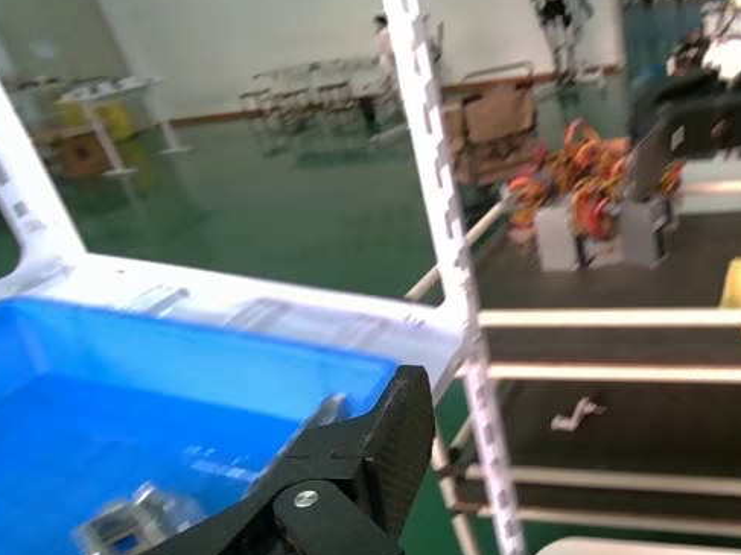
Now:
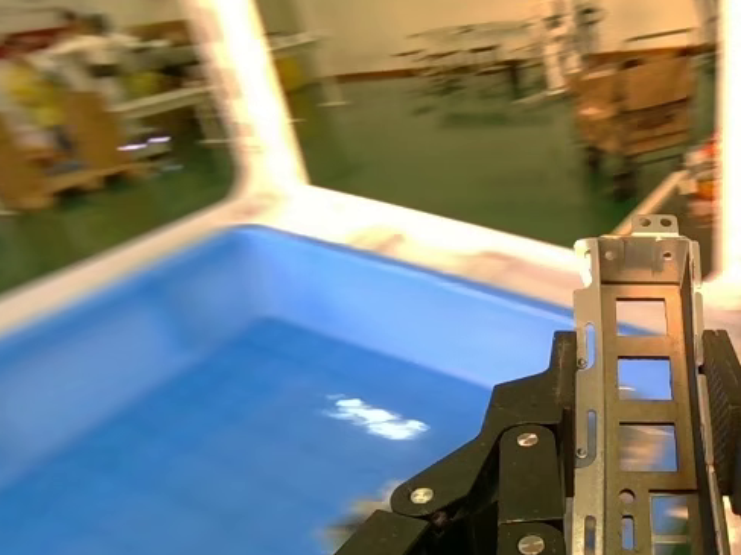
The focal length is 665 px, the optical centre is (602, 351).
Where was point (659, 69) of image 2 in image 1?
[500, 102]
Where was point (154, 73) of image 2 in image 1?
out of view
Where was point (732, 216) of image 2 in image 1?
[436, 256]
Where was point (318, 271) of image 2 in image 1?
[86, 331]
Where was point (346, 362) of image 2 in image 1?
[120, 404]
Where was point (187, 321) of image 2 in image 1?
out of view
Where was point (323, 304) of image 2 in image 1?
[95, 358]
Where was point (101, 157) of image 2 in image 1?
out of view
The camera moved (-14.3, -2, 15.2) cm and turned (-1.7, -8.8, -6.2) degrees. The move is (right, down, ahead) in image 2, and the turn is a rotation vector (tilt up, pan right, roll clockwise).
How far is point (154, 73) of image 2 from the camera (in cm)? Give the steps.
Match in image 1: out of view, so can't triangulate
Depth by eye ≈ 389.9 cm
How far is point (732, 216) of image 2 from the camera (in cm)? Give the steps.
Match in image 1: (436, 256)
Lens distortion: small
Corrected for the turn = (436, 256) rotated by (1.7, 8.8, 6.2) degrees = (553, 227)
Disparity in x = 553 - 732 = -179 px
Pixels from centre = 553 - 602 = -49 px
Depth = (focal length · move right - pixels from centre · move ahead) / disparity = (665 · (-14.3) - (-49) · 15.2) / (-179) = (-9509.5 - (-744.8)) / (-179) = -8764.7 / (-179) = 49.0 cm
